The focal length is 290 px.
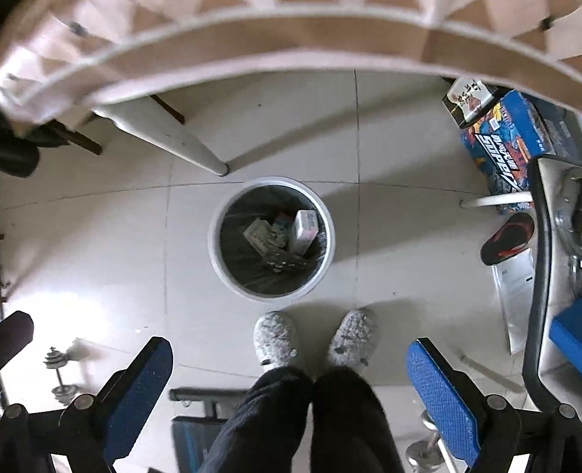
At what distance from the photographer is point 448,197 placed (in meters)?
0.78

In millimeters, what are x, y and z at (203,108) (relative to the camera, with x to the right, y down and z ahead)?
(-295, -443, 899)

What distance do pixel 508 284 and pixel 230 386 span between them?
95.6cm

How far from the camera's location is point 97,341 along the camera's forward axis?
0.92 metres

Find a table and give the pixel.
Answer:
(291, 0)

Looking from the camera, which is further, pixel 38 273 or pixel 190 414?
pixel 38 273

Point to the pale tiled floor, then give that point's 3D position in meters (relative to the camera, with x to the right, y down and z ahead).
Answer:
[103, 240], at (-0.699, 0.001, 0.933)

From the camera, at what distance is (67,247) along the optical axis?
3.158ft

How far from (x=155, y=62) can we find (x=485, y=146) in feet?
2.69

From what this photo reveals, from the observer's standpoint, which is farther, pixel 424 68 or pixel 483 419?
pixel 424 68

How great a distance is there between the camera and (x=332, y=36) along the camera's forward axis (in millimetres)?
184

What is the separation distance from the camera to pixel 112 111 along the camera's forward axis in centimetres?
35.6

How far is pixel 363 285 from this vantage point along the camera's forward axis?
31.62 inches

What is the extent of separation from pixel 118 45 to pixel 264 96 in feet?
2.49

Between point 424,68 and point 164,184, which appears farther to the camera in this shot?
point 164,184

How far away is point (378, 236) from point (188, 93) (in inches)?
31.70

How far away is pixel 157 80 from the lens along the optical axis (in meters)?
0.23

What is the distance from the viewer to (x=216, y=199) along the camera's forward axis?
2.869ft

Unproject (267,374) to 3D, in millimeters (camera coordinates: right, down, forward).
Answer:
(-60, 358, 698)
